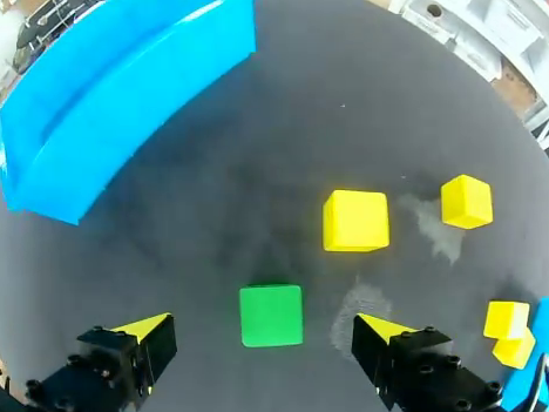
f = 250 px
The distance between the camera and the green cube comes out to 11 centimetres.
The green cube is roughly 3 centimetres across.
